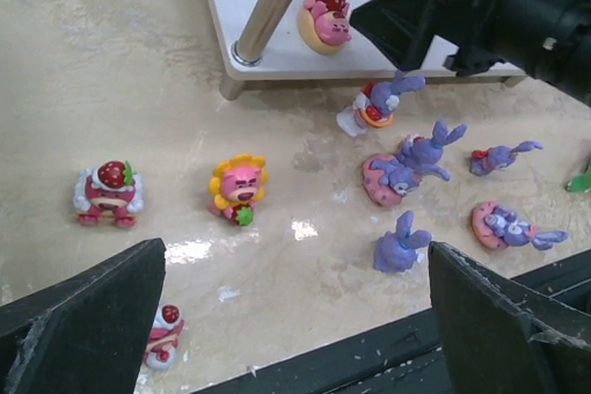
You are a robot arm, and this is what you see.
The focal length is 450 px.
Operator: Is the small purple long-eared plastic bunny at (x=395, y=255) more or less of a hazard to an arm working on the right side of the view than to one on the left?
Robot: more
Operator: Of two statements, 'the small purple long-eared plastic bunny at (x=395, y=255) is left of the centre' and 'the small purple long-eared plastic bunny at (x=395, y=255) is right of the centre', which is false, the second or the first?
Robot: the first
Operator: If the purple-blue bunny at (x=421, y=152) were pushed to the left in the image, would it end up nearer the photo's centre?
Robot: yes
